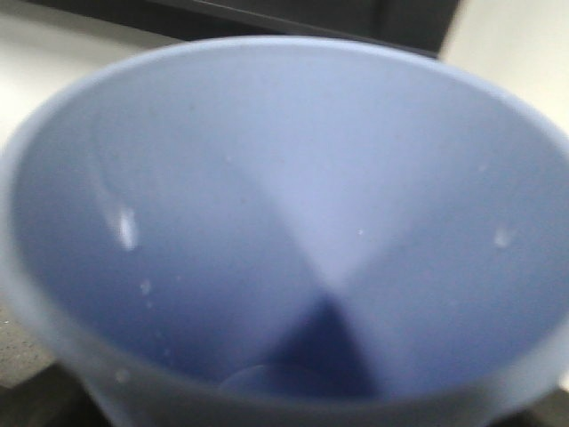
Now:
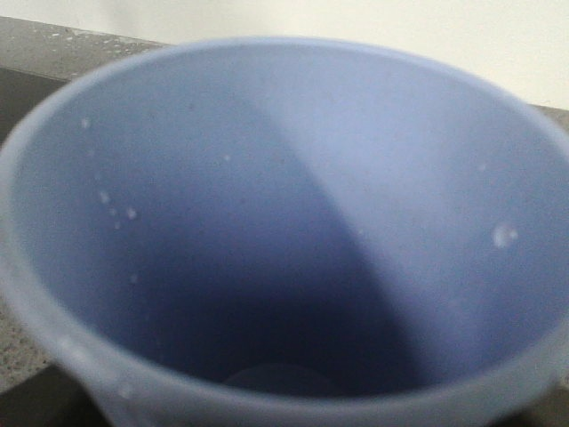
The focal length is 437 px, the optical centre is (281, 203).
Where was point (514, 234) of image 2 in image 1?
moved
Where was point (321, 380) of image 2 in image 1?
moved
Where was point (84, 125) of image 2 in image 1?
moved
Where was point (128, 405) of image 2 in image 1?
on the gripper
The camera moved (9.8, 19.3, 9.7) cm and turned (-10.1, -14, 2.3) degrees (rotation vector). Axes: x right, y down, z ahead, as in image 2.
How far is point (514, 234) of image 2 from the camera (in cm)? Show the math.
In image 1: it moved, so can't triangulate
Estimated depth ≈ 6.5 cm
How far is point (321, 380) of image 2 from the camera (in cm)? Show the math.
In image 1: it moved, so can't triangulate
Estimated depth ≈ 12.6 cm
